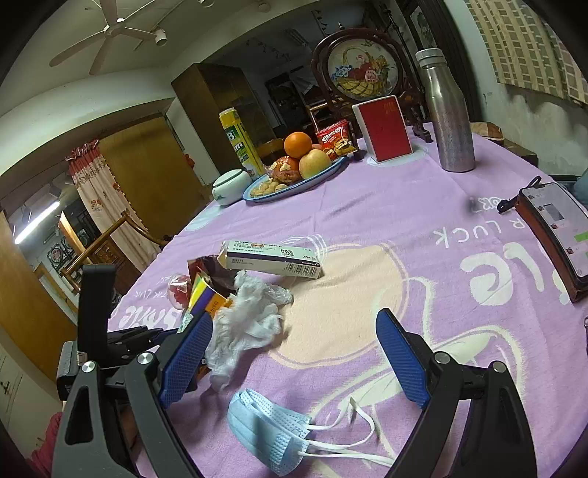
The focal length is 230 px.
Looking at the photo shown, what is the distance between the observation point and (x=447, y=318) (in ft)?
0.453

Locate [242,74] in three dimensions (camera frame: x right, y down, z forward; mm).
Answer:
(-817, -2693, 2653)

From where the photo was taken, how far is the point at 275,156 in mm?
2193

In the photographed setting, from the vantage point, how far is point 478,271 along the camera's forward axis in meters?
0.151

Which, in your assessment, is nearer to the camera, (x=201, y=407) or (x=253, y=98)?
(x=201, y=407)

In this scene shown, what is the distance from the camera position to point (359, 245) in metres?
0.257

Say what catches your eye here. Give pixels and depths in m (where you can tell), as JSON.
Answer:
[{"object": "folded blue face mask", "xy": [272, 433], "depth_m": 0.096}, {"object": "purple tablecloth", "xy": [404, 220], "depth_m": 0.256}, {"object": "case", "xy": [554, 235]}, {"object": "glove", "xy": [250, 313], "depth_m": 0.191}]

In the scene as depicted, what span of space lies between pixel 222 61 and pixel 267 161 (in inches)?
83.26

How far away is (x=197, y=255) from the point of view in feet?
1.501

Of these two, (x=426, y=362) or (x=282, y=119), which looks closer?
(x=426, y=362)

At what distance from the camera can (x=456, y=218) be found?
21.4 cm

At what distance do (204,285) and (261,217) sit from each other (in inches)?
11.11

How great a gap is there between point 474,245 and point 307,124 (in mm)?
4177

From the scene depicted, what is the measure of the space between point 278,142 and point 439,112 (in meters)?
2.025

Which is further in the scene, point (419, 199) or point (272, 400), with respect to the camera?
point (419, 199)

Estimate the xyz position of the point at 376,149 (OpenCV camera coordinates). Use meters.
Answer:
(0.176, -0.220, 0.439)

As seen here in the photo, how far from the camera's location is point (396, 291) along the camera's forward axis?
7.21 inches

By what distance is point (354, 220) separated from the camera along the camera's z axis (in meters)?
0.306
